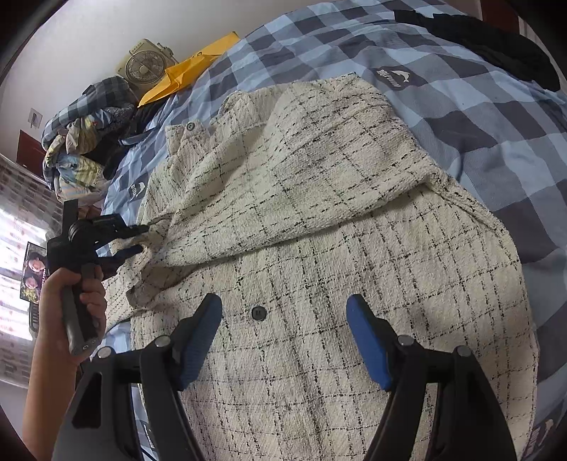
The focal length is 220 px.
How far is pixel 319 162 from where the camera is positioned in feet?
0.697

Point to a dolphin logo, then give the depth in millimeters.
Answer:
(136, 189), 470 millimeters

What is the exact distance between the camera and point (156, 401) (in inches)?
1.73

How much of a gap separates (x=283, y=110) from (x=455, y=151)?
22.3cm

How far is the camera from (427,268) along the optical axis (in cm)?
14.6

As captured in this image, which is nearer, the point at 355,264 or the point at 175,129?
the point at 355,264

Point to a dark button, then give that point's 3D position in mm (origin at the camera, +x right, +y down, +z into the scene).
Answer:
(259,312), at (-23, 64, 190)

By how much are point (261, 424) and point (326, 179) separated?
25.5 centimetres

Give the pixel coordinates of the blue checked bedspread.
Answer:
(478,117)

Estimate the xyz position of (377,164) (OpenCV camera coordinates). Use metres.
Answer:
(0.088, -0.073, 0.184)

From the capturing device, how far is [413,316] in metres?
0.143

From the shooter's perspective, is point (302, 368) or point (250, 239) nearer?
point (302, 368)

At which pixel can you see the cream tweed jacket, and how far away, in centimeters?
(318, 219), 19.1 centimeters

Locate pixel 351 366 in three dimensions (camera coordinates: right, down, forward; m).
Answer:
(0.052, 0.098, 0.145)

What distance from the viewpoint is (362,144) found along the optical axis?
196mm

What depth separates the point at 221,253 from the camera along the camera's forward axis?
227 mm

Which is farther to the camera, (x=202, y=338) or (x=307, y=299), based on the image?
(x=307, y=299)

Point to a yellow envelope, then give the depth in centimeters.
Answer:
(184, 76), 50.3 centimeters

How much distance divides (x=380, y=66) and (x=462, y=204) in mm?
271

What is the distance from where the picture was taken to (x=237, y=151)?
276 millimetres

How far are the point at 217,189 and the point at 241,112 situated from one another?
0.134 meters

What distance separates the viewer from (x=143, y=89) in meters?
1.143
